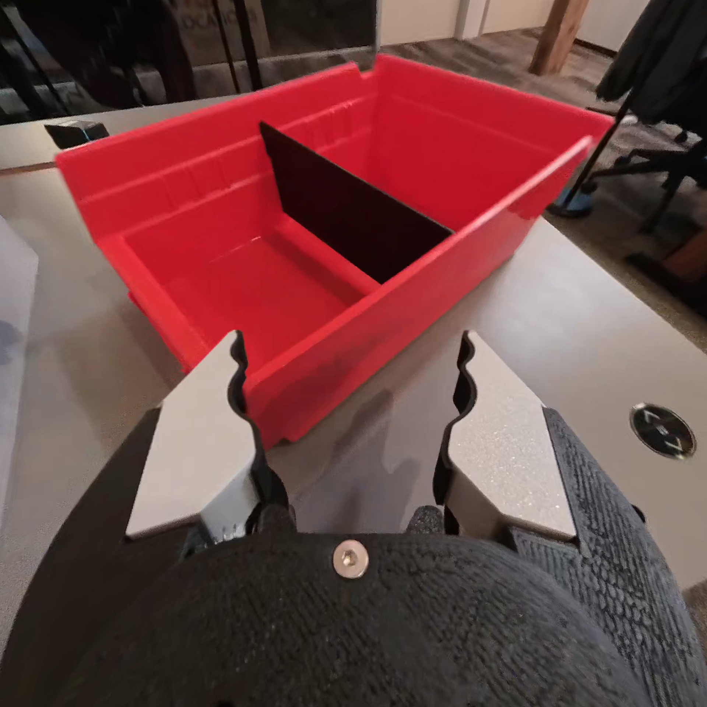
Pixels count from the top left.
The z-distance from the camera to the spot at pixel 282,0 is 105.1 in.
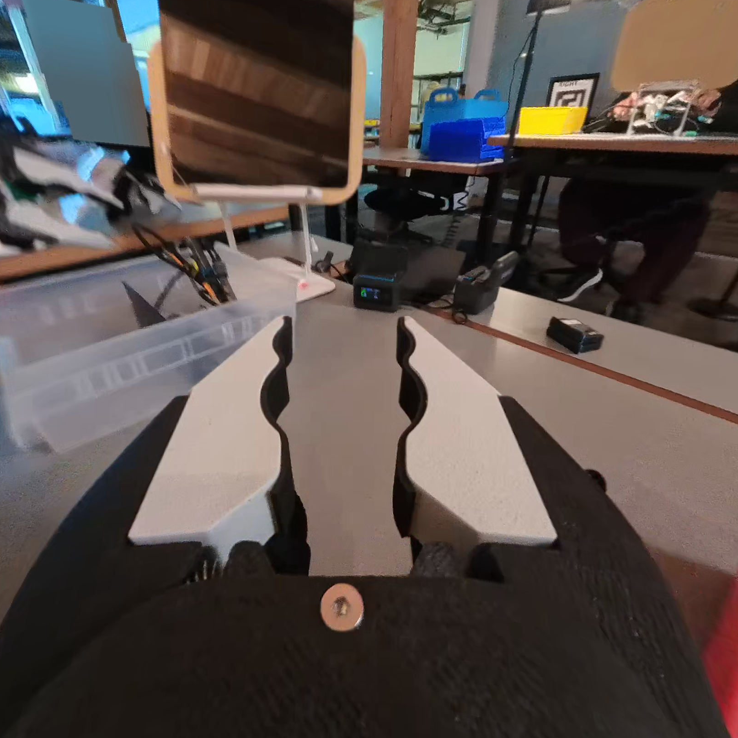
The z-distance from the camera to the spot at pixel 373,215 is 114.0 in.
